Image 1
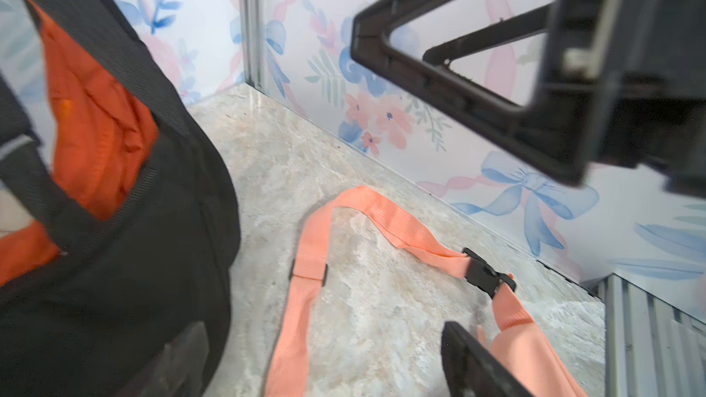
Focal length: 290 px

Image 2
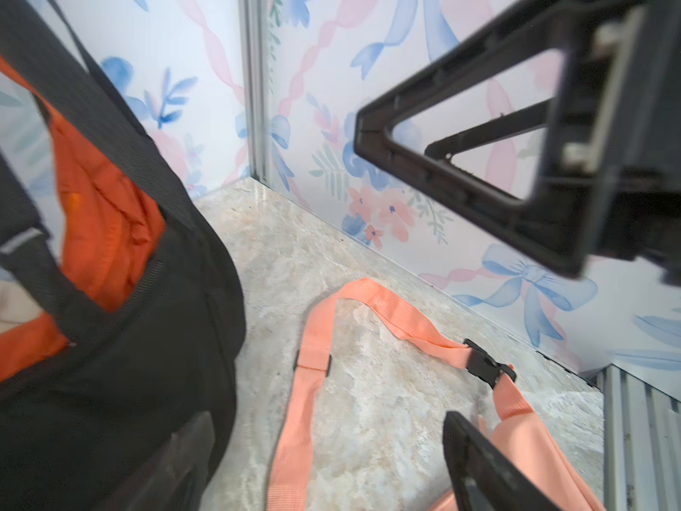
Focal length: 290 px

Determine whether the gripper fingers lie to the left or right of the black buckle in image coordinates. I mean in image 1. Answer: left
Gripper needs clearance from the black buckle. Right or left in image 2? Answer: left
